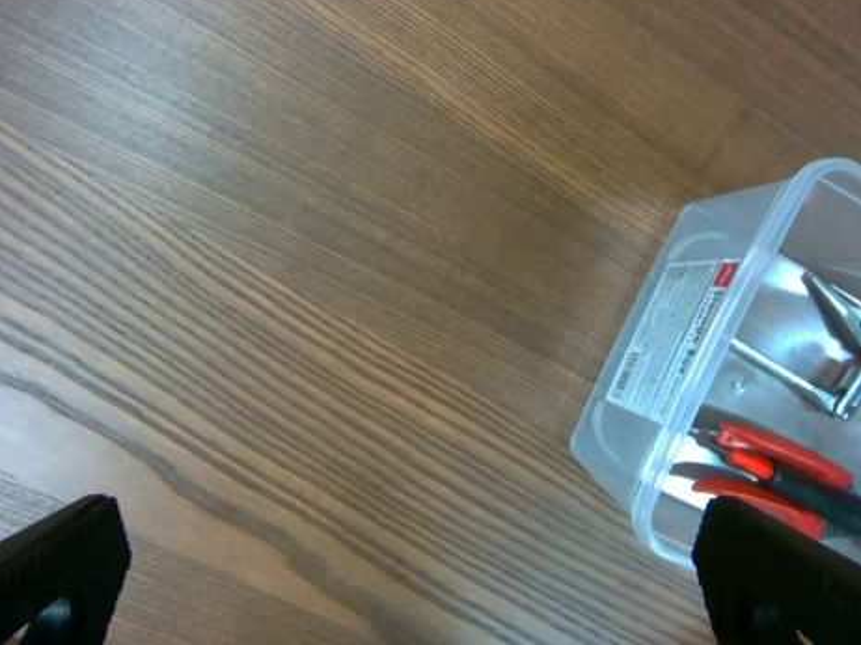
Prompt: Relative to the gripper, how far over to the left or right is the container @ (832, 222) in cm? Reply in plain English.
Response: Lining my fingers up with the container @ (832, 222) takes a sideways move of 20.2 centimeters to the right.

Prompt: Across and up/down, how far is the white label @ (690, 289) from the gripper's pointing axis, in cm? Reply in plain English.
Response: In gripper coordinates, pointing the fingers straight at the white label @ (690, 289) calls for a shift of 13.1 centimeters to the right and 4.5 centimeters down.

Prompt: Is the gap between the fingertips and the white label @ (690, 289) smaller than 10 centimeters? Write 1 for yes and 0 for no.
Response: 0

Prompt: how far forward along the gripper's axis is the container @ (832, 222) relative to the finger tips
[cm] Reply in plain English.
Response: To be level with the container @ (832, 222), the gripper must still advance 21.0 centimeters.

